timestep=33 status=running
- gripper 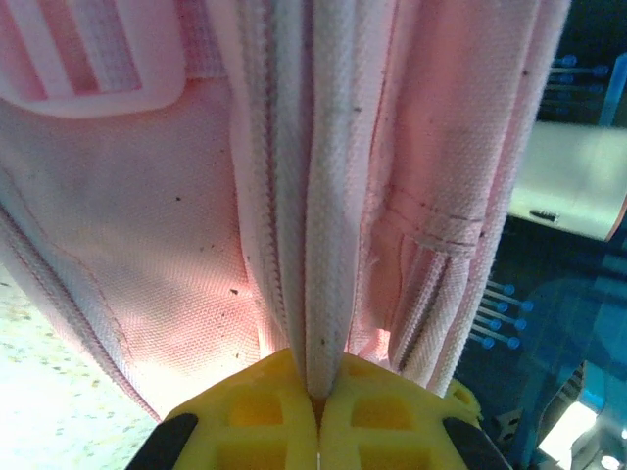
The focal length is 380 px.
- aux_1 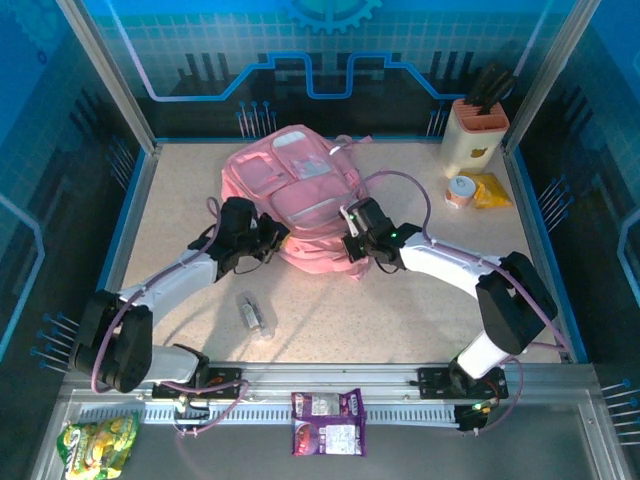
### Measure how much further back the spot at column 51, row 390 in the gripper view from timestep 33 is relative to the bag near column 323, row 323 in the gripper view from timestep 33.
10.0 cm

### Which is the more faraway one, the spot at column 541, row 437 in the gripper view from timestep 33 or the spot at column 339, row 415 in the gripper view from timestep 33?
the spot at column 541, row 437 in the gripper view from timestep 33

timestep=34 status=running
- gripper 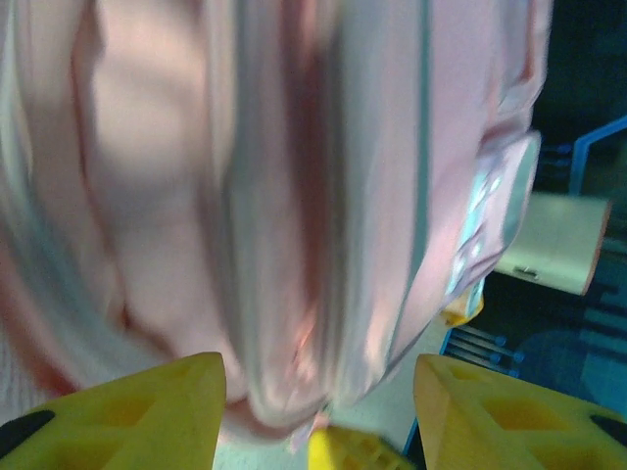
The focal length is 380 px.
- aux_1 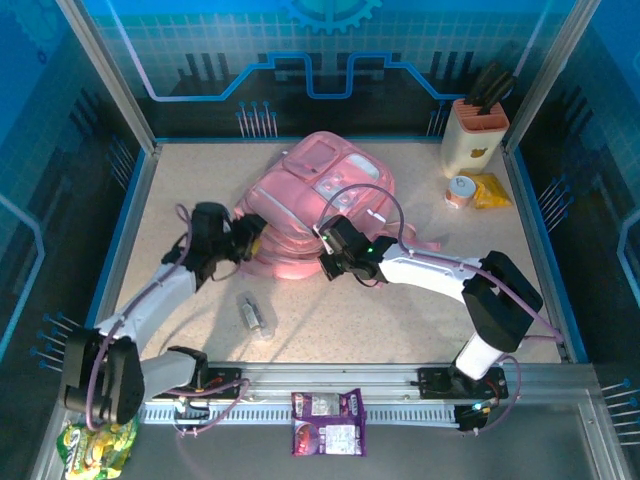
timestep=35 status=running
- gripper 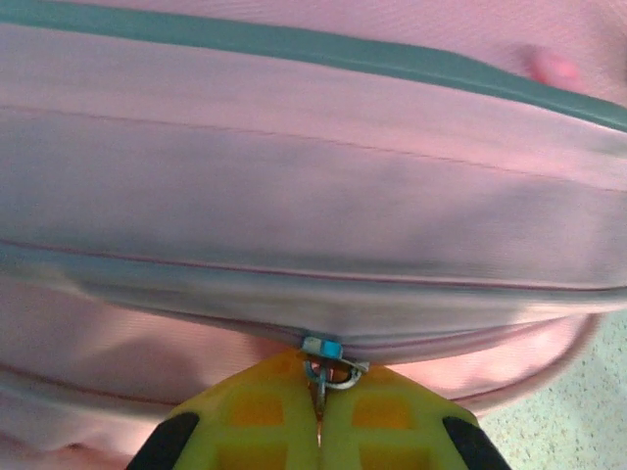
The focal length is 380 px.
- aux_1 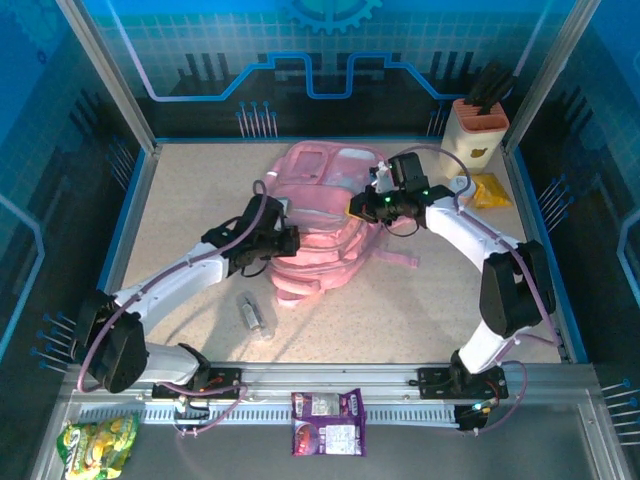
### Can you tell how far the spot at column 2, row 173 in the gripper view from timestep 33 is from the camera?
10.9 cm

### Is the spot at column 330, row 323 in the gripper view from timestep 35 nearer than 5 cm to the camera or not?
no

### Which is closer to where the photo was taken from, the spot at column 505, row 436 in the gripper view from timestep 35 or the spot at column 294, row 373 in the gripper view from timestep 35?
the spot at column 294, row 373 in the gripper view from timestep 35

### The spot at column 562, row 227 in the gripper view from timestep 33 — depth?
55.7 cm

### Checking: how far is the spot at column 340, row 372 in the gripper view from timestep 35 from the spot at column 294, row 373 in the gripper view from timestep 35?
0.9 cm

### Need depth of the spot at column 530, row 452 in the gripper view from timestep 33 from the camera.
19.8 cm

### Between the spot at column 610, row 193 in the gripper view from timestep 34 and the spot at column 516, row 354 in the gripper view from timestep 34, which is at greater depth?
the spot at column 516, row 354 in the gripper view from timestep 34

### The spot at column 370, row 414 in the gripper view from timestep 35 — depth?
6.5 cm

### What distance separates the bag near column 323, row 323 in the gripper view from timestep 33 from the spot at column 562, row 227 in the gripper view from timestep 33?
61.0 cm

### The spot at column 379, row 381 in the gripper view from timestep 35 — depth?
7.4 cm

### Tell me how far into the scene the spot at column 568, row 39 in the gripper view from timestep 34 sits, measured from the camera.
46.1 cm

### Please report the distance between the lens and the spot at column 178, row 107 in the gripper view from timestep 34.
12.8 cm

